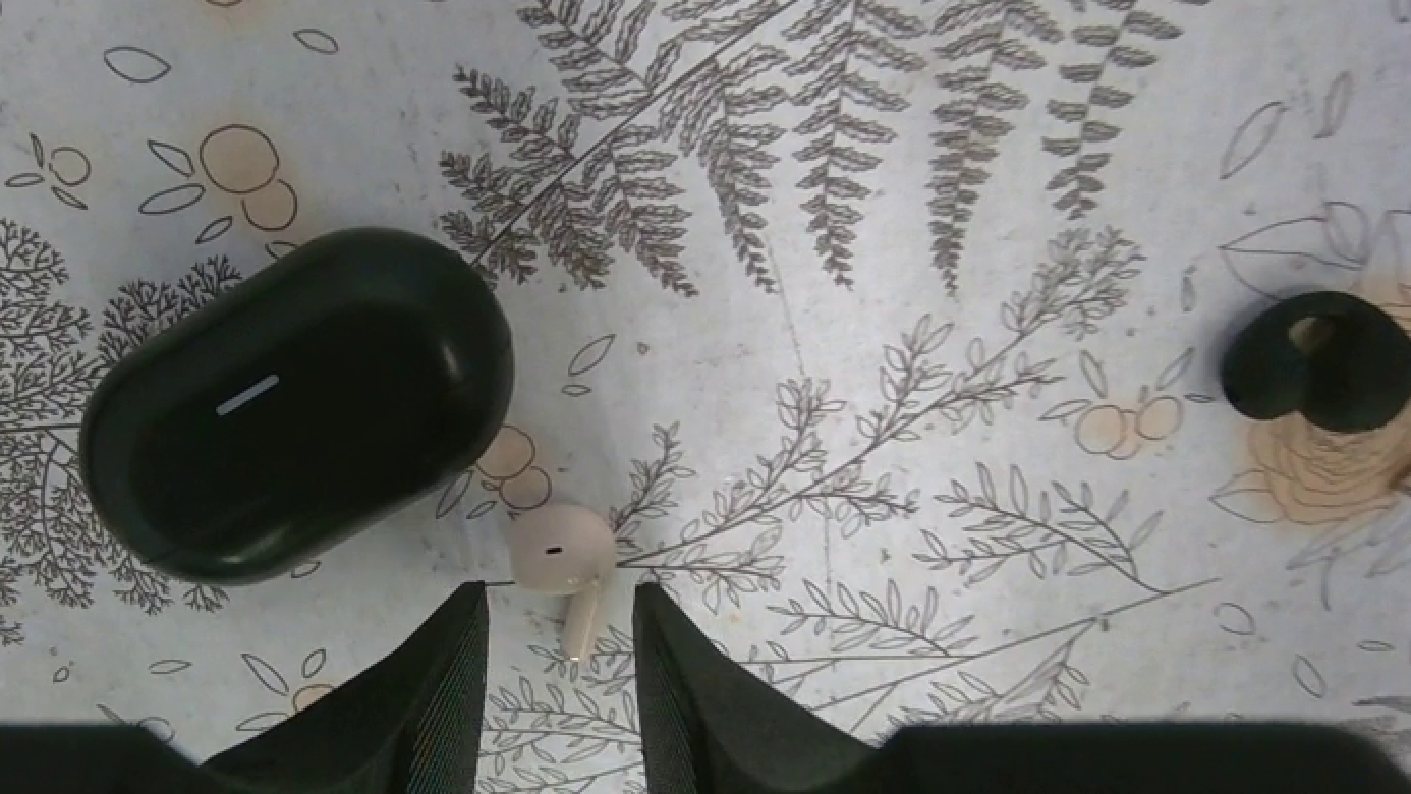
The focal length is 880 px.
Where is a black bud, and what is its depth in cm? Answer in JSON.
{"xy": [1322, 365], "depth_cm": 14.4}
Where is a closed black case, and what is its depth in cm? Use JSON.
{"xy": [294, 404], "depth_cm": 11.9}
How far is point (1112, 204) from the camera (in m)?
0.139
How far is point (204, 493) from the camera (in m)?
0.123
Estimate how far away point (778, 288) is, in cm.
14.1
